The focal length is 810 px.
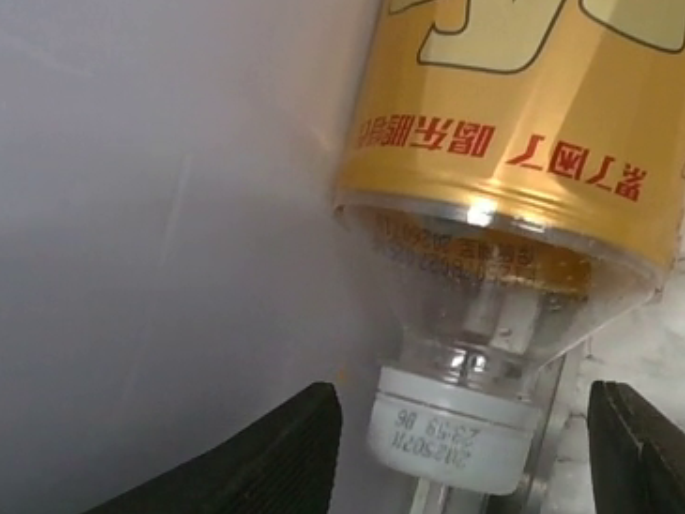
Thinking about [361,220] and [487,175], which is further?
[361,220]

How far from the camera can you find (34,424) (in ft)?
0.387

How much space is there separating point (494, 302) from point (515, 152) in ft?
0.090

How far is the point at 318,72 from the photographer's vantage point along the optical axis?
154 millimetres

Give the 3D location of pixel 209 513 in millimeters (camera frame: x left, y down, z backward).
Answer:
(14, 27, -90)

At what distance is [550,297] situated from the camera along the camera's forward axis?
0.456 feet

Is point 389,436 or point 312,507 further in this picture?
point 389,436

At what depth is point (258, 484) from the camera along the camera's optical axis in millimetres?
100

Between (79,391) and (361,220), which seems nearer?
(79,391)

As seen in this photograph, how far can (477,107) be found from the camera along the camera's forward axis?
13.1cm

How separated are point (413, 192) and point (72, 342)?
5.5cm

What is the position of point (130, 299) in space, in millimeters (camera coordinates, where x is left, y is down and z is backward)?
(30, 6, -128)

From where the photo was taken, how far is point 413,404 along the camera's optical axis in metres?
0.142

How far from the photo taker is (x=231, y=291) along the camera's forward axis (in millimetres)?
145

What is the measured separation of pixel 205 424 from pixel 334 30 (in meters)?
0.075

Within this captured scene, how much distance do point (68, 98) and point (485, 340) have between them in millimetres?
74

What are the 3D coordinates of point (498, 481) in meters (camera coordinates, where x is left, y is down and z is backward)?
(-0.028, 0.040, -0.142)

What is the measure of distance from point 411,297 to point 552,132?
4.0cm

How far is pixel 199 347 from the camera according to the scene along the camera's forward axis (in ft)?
0.461

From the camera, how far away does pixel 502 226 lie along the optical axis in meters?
0.128

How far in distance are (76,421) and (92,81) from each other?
0.155 feet
